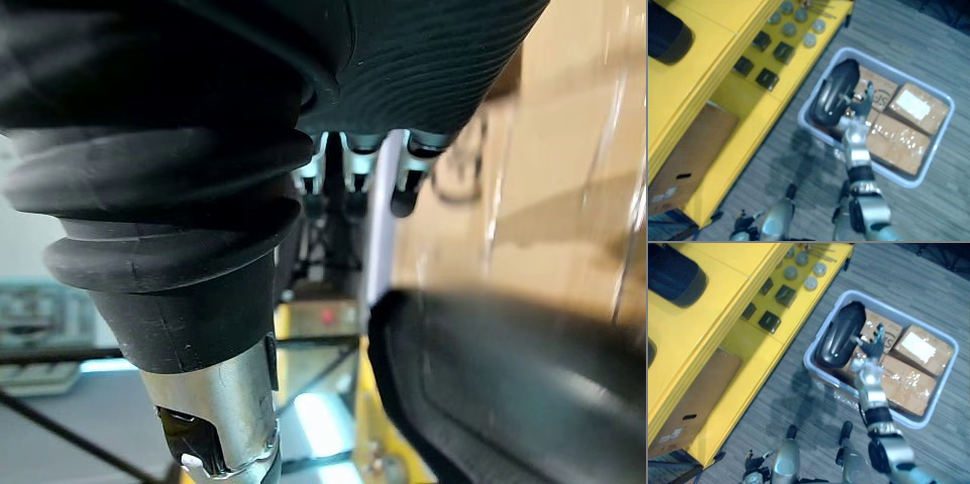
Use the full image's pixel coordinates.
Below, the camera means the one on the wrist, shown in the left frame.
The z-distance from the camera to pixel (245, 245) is 6 cm.
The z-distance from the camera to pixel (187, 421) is 8 cm.
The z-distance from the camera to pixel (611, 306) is 16 cm.
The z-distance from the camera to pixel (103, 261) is 5 cm.
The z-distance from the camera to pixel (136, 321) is 6 cm.
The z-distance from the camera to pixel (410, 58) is 6 cm.
